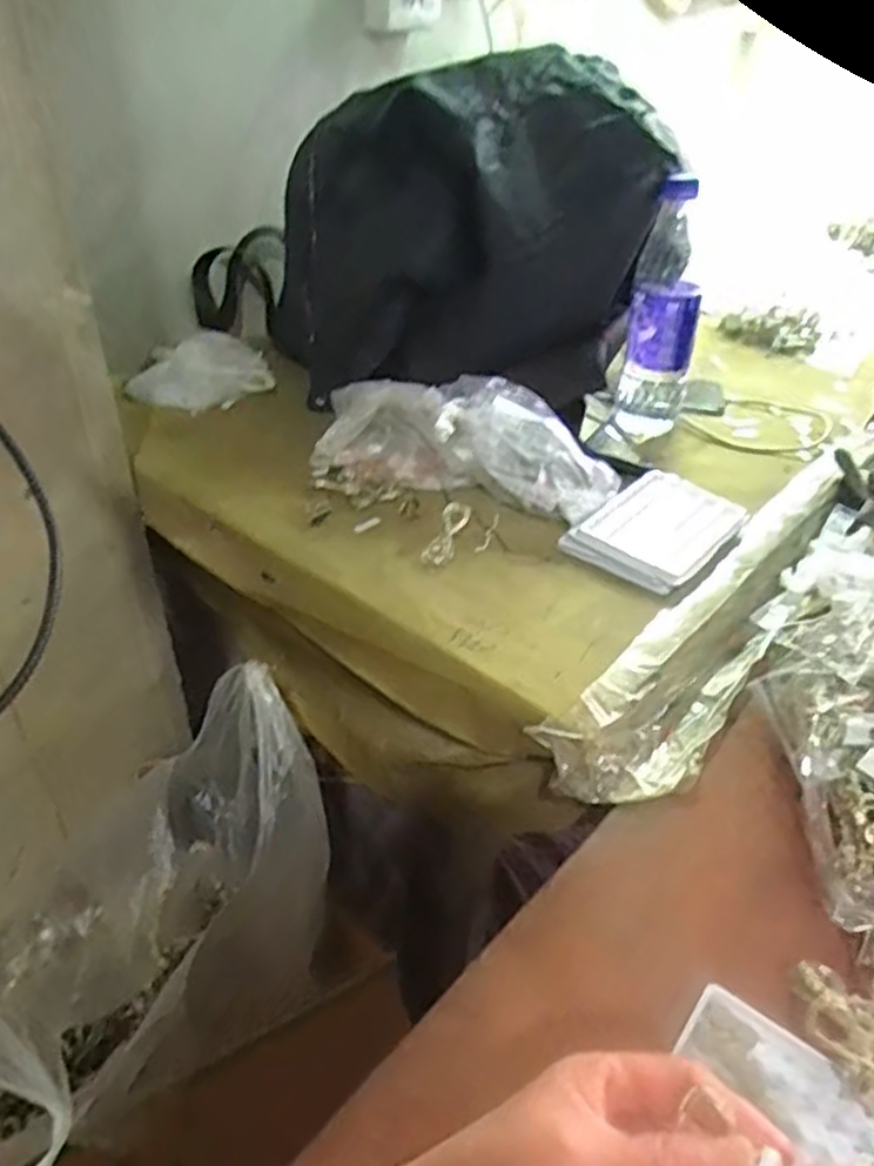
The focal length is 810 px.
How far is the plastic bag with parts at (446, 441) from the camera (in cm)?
68.2
